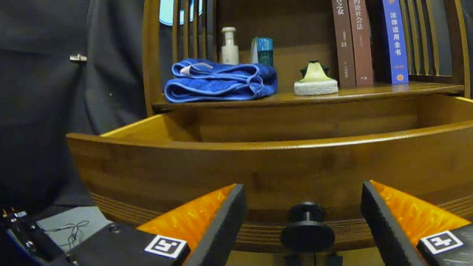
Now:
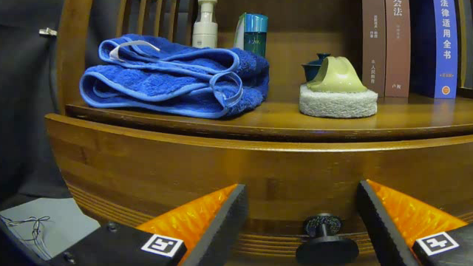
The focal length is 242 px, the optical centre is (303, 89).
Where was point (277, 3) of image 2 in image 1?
[277, 24]
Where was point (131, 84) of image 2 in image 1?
[200, 87]
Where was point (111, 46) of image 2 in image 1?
[180, 67]
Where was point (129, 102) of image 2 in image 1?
[199, 97]
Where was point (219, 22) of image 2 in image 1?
[239, 44]
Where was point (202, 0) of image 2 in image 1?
[225, 30]
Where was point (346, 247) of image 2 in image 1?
on the gripper
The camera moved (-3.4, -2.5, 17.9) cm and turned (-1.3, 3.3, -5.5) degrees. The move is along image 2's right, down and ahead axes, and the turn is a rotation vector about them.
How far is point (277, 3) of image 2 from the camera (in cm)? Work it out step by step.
Match in image 1: (277, 24)
Lens distortion: too large to triangulate
Depth ≈ 47.9 cm
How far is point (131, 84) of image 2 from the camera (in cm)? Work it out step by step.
Match in image 1: (200, 87)
Lens distortion: too large to triangulate
Depth ≈ 17.0 cm
